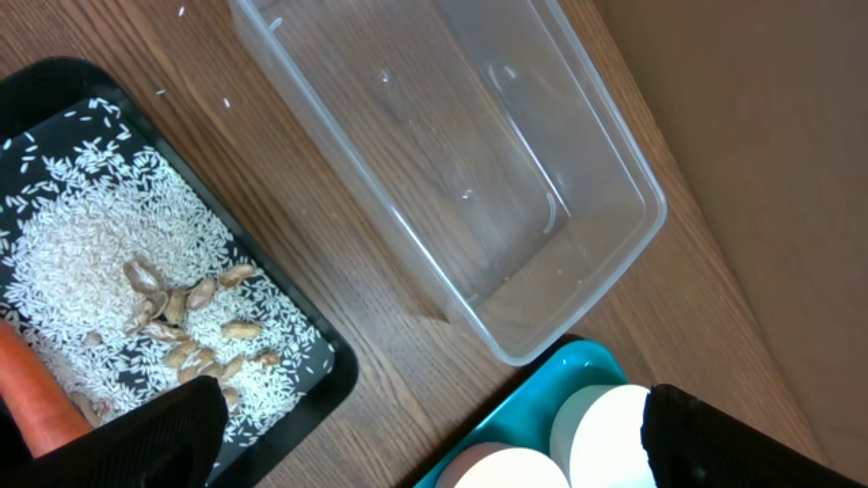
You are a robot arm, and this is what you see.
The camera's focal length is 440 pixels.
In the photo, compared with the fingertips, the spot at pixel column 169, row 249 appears higher.
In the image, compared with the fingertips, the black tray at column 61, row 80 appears higher.
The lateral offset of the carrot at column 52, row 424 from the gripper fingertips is 0.220 m left.
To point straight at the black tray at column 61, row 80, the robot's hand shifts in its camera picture up.
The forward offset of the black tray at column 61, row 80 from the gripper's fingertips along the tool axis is 0.205 m.
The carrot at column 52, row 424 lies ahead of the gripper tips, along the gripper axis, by 0.108 m.
